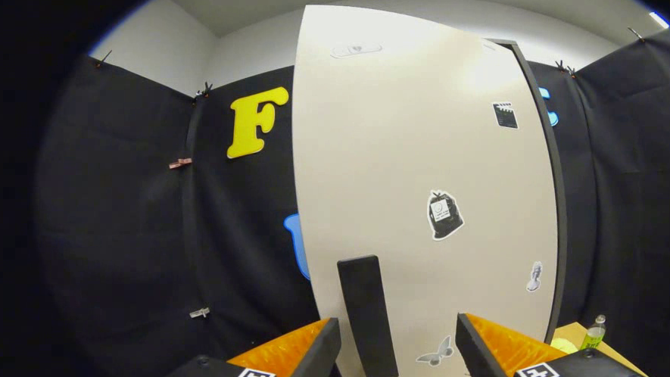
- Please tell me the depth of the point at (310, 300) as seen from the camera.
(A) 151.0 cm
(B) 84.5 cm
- B
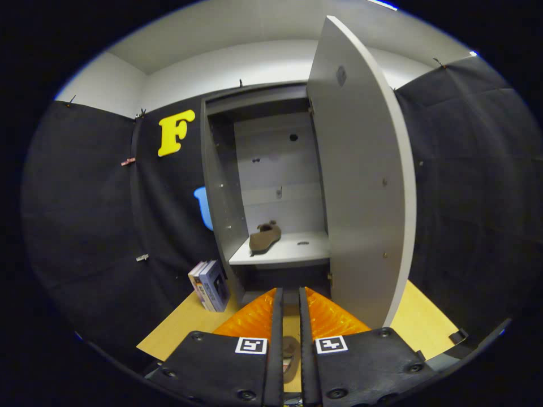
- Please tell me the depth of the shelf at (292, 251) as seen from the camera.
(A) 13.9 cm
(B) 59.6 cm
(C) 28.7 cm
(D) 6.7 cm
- B
